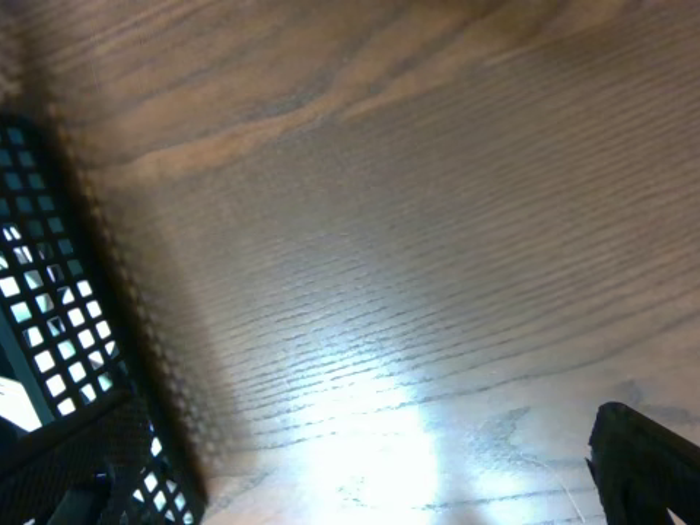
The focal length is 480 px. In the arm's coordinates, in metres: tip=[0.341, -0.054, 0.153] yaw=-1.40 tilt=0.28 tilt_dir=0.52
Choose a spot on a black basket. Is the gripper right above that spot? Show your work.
Black basket: pixel (15, 314)
Going straight down, the gripper lands at: (397, 274)
Offset right in the image: about -0.163 m
Offset up in the image: about -0.007 m
Image right, in the arm's axes = (cos(yaw), sin(yaw)) = (cos(-1.40), sin(-1.40)) = (0.170, -0.985)
Image up, in the arm's axes = (-sin(yaw), cos(yaw)) = (0.985, 0.170)
Move = offset right * image right + offset up * image up = -0.163 * (0.170, -0.985) + (-0.007) * (0.985, 0.170) = (-0.035, 0.159) m
Target = tip + move = (0.341, -0.054) + (-0.035, 0.159) = (0.306, 0.105) m
Distance to move = sqrt((-0.035)^2 + 0.159^2) = 0.163 m
Lined up (within 0.02 m)? 0.163 >= 0.02, so no
